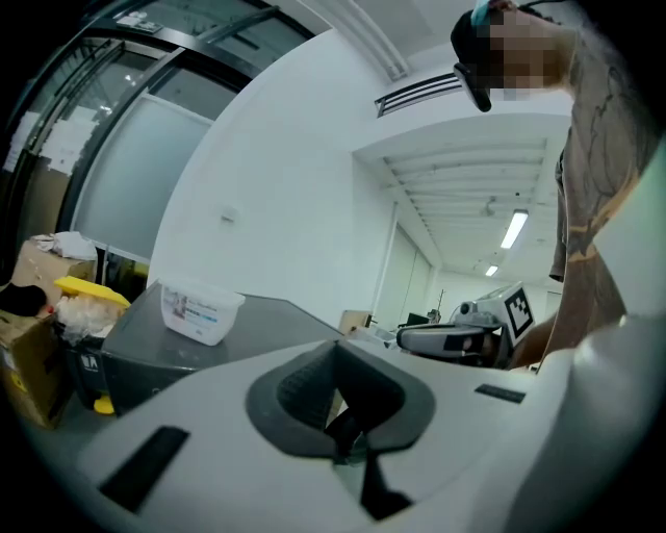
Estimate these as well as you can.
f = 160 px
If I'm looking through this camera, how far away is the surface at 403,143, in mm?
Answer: 1183 mm
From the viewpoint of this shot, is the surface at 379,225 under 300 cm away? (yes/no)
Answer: Yes
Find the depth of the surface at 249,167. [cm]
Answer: 87.2 cm
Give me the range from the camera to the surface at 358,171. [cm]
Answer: 159.2 cm
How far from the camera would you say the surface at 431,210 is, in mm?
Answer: 2474 mm
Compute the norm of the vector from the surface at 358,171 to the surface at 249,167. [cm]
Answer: 117.5 cm
